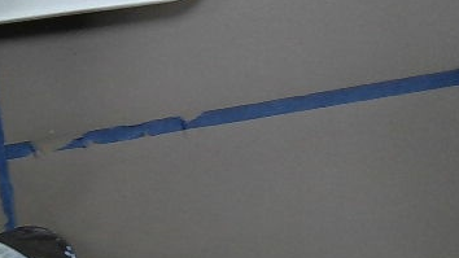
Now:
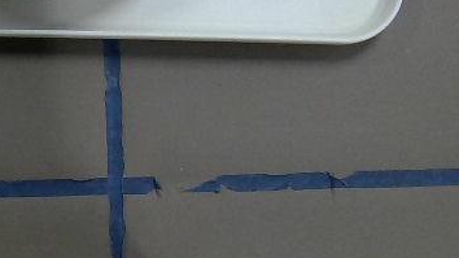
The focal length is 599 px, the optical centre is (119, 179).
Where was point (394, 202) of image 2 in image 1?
[240, 134]
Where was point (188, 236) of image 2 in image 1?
[64, 187]
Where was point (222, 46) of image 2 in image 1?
[72, 18]
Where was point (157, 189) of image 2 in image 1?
[34, 152]
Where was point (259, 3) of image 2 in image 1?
out of view
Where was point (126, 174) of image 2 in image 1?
[6, 142]
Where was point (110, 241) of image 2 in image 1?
[0, 200]
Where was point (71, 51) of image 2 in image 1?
out of view
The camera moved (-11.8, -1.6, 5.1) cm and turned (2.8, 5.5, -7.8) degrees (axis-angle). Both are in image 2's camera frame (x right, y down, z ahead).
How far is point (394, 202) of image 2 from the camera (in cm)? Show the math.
Match in image 1: (240, 134)
Lens distortion: small
Corrected for the turn = (240, 134) rotated by (-2.8, -5.5, 7.8) degrees = (184, 176)
Parallax in x = 184 - 394 = -210 px
Pixels from centre = 184 - 119 = 65 px
Depth = (focal length * move right - pixels from centre * move ahead) / parallax = (599 * (-11.8) - 65 * 5.1) / (-210) = (-7068.2 - 331.5) / (-210) = -7399.7 / (-210) = 35.2 cm
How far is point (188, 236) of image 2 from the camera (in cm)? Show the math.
Match in image 1: (64, 187)
Lens distortion: small
Corrected for the turn = (64, 187) rotated by (-2.8, -5.5, 7.8) degrees = (3, 205)
Parallax in x = 3 - 188 = -185 px
Pixels from centre = 3 - 119 = -116 px
Depth = (focal length * move right - pixels from centre * move ahead) / parallax = (599 * (-11.8) - (-116) * 5.1) / (-185) = (-7068.2 - (-591.6)) / (-185) = -6476.6 / (-185) = 35.0 cm
